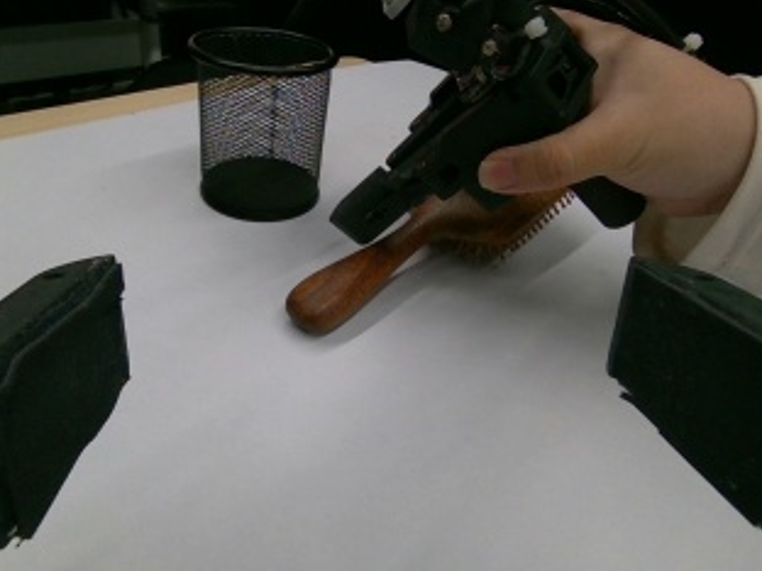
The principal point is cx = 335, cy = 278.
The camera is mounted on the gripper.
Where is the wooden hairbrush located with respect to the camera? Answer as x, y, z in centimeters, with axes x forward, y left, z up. (31.1, -6.8, 3.2)
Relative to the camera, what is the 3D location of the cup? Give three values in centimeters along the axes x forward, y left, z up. (29.3, 4.7, 10.5)
